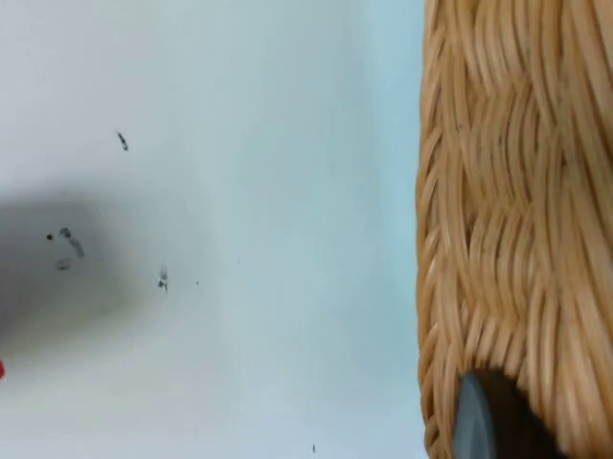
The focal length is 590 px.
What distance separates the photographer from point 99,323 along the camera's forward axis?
0.21 m

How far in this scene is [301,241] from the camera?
0.917ft

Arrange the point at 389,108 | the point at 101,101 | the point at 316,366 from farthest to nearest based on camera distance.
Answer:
the point at 389,108 > the point at 316,366 > the point at 101,101

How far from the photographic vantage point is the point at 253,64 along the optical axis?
0.27m

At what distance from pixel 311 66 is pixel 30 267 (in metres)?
0.17

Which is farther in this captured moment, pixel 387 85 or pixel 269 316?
pixel 387 85

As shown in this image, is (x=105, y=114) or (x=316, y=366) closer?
(x=105, y=114)

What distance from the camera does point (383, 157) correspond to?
12.88 inches

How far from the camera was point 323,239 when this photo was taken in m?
0.29

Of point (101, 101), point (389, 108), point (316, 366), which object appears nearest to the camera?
point (101, 101)

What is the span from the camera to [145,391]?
0.726 feet

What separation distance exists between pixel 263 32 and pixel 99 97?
93 millimetres

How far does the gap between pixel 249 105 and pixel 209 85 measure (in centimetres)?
2.1

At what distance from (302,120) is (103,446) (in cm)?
16.9

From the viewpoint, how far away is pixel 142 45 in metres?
0.24

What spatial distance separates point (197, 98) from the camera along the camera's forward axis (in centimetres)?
25.1

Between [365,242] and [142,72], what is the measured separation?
0.14 metres

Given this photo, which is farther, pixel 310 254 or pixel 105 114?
pixel 310 254

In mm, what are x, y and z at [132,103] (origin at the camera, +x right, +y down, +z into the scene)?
(-69, -53, 231)

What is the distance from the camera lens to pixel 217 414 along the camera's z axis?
240 millimetres

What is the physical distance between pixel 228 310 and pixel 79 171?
0.08m

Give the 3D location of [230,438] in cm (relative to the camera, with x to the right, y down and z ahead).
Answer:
(-3.3, 8.2, 24.3)

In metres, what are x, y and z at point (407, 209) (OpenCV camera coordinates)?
(0.056, -0.017, 0.335)
